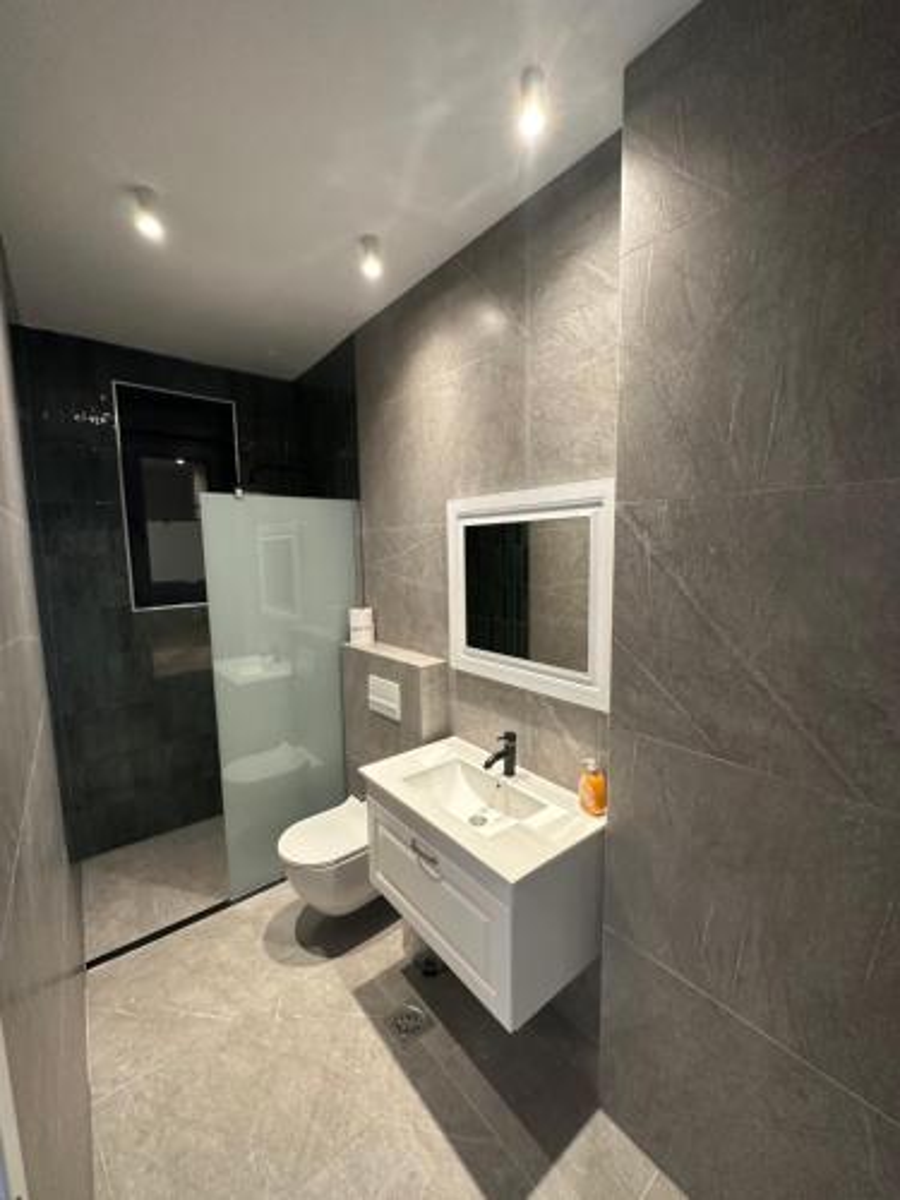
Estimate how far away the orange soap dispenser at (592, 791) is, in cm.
138.0
